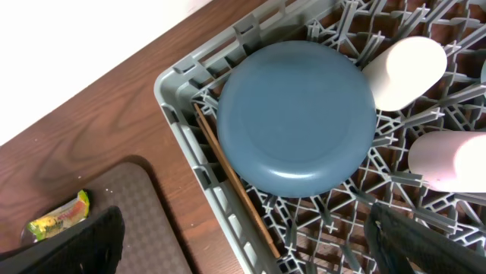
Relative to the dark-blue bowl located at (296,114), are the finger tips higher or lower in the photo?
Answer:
Lower.
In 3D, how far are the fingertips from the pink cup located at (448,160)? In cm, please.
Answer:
26.1 cm.
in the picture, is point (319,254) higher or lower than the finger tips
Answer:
Lower.
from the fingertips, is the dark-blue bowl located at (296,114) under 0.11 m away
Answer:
No.
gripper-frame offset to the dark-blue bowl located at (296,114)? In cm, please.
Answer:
Right 6.0 cm, down 2.0 cm, forward 18.6 cm.
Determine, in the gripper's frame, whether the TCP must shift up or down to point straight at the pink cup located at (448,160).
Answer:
Down.
